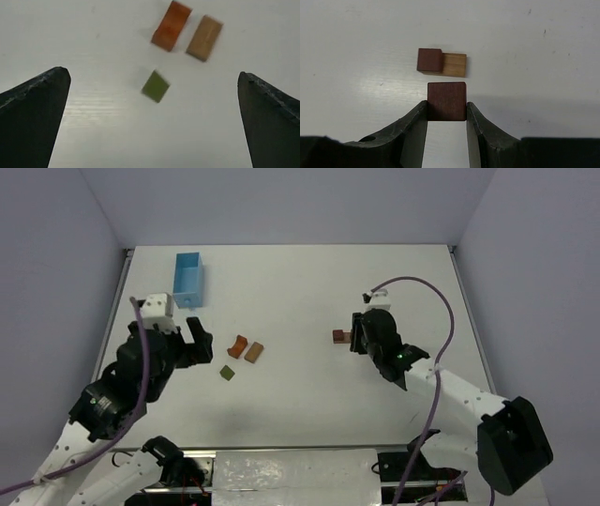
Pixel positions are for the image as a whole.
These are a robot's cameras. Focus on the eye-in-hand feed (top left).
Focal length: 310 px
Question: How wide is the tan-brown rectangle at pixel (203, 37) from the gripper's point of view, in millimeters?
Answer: 29 millimeters

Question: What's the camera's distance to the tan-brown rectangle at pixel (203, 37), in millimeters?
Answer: 422 millimeters

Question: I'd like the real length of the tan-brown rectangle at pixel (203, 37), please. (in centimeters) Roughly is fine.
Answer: 6 centimeters

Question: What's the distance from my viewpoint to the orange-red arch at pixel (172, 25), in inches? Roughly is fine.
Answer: 17 inches

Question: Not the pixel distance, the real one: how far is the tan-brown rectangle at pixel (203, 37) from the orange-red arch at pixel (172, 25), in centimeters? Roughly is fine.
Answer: 5 centimeters

